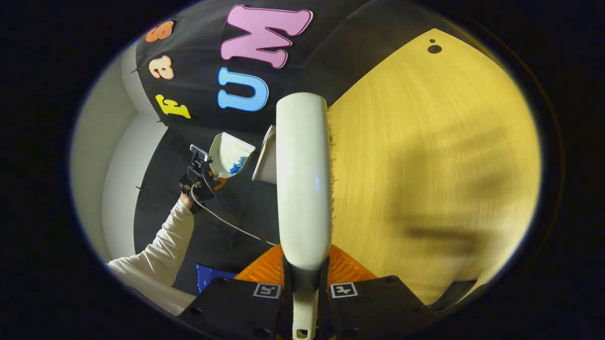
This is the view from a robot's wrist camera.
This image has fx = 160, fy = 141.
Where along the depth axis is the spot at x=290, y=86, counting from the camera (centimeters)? about 68.8 centimeters
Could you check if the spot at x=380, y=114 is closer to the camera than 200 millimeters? no
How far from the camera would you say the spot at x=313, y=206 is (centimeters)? about 9.7 centimeters
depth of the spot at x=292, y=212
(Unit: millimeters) about 97 millimeters
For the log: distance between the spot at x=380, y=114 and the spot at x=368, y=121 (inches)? about 2.2 inches
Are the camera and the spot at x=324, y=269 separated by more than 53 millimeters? yes
